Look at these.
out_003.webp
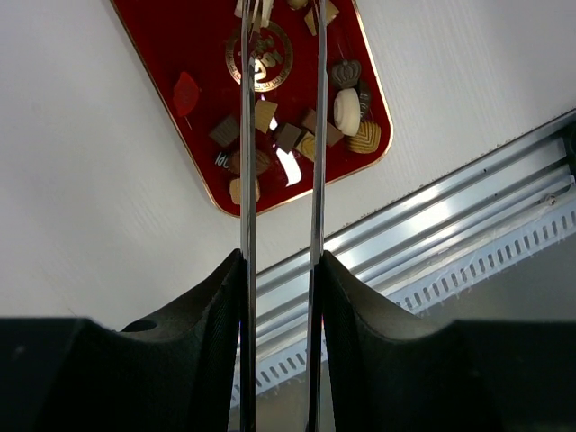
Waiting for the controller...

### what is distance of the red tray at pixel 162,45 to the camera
Roughly 27.5 centimetres.

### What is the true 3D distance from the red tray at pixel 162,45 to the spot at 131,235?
Roughly 16.5 centimetres.

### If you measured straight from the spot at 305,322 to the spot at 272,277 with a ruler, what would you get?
Roughly 6.4 centimetres.

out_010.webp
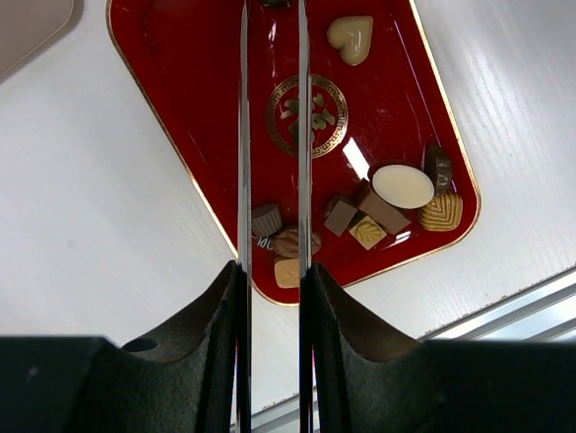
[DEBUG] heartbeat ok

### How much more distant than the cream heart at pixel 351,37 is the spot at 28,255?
Roughly 7.6 centimetres.

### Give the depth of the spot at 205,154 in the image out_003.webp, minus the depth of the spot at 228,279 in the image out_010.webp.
18.0 centimetres.

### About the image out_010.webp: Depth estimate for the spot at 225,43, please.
Roughly 24.8 centimetres.

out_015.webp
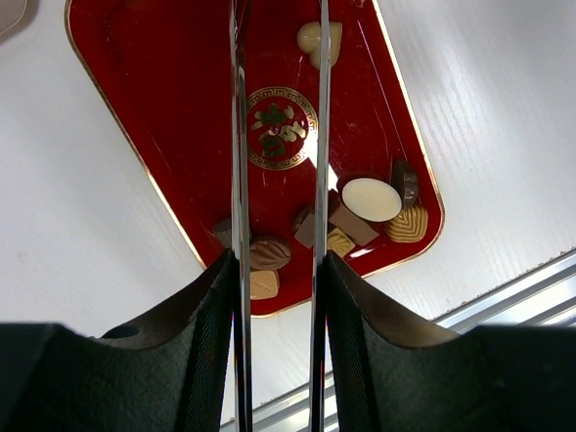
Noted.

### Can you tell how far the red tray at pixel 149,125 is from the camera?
Roughly 24.9 centimetres.

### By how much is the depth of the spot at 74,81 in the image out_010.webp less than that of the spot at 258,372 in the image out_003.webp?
12.2 centimetres.

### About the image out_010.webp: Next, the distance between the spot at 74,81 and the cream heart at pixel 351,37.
Roughly 18.5 centimetres.

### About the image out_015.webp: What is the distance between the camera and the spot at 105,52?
Roughly 22.9 centimetres.

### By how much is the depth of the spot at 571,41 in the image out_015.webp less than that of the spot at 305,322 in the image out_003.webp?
12.9 centimetres.

